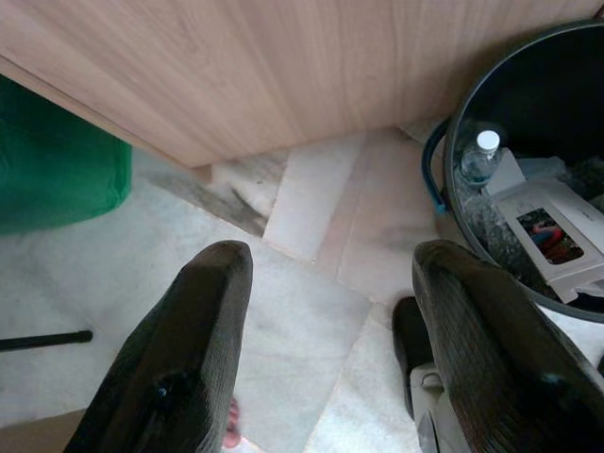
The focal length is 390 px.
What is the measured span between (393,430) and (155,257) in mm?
537

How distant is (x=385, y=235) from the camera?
67.5 cm

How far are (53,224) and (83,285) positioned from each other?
0.148m

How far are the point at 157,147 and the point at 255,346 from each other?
380mm

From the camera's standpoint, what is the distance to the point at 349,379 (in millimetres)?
649

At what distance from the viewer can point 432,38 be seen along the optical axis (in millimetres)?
385

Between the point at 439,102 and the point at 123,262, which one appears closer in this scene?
the point at 439,102

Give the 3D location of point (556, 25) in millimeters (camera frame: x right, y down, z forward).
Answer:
(253, -198, 384)

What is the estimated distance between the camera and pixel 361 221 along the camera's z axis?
0.687 m

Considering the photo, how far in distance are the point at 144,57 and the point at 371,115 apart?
1.075 feet

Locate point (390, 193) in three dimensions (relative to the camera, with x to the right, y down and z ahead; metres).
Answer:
(0.152, -0.053, 0.682)

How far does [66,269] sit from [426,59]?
0.806 m

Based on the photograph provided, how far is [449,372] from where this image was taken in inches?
3.16

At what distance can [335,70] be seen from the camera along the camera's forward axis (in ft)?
1.380

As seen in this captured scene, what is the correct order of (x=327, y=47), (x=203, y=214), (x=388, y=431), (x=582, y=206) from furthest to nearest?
(x=203, y=214), (x=388, y=431), (x=582, y=206), (x=327, y=47)

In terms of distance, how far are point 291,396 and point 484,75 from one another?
56.8 cm

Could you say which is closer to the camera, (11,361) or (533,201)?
(533,201)

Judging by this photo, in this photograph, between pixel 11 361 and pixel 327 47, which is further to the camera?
pixel 11 361

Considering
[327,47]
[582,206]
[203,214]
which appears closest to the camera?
[327,47]

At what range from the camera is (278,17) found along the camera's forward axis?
0.324 metres

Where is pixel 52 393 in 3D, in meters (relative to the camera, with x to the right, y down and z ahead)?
(-0.524, 0.353, 0.791)

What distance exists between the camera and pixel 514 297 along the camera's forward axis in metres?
0.066

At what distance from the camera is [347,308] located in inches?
26.34
